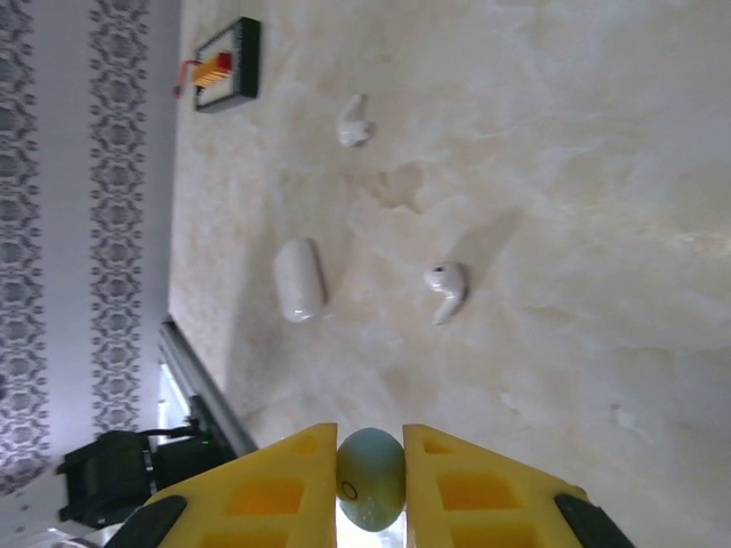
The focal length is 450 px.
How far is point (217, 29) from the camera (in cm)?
49.7
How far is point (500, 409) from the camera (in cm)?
20.7
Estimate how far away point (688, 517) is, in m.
0.148
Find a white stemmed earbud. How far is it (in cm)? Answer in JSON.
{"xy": [446, 279], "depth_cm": 21.7}
